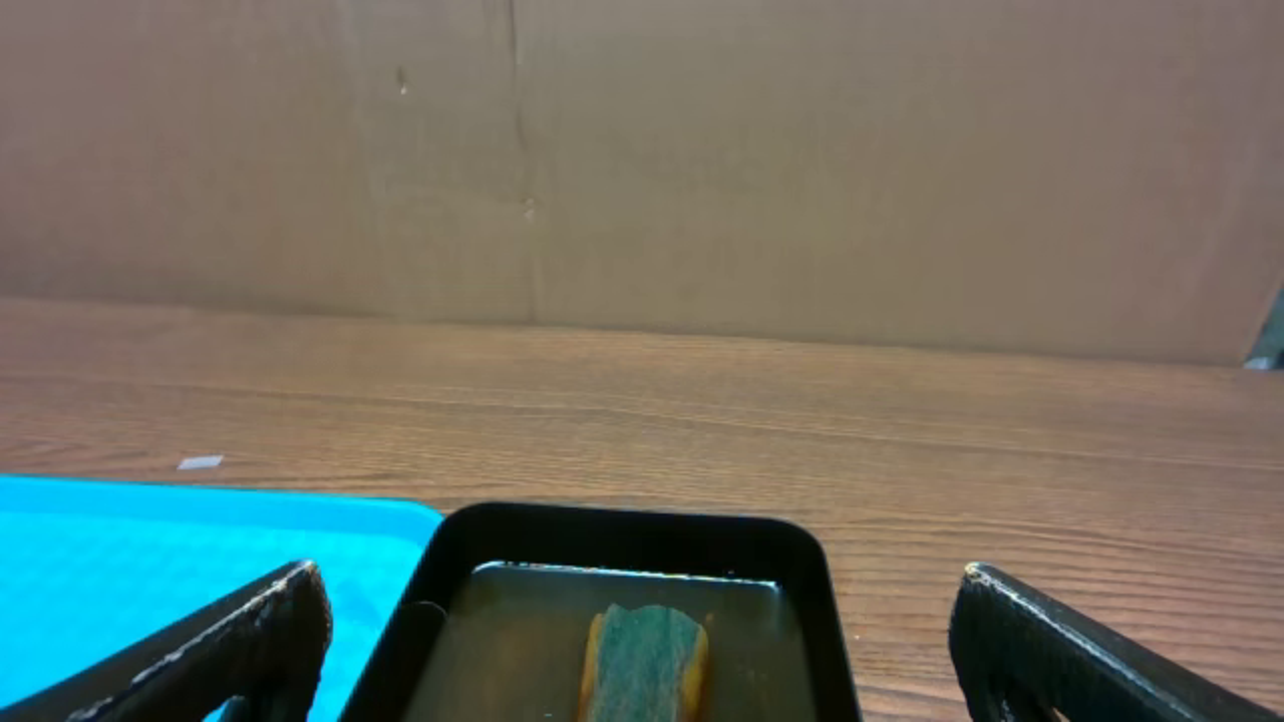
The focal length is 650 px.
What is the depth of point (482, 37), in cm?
54.1
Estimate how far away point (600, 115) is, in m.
0.560
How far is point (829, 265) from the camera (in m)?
0.601
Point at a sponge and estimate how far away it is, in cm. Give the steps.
Location: (647, 658)
Endpoints: (592, 662), (700, 667)
Apparent size = sqrt((700 - 592)^2 + (667 - 662)^2) = 108 px
Real size: about 4.4 cm
Depth = focal length * real size / apparent size = 650 * 4.4 / 108 = 26.5 cm
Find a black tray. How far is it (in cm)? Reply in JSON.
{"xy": [624, 536], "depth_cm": 33.4}
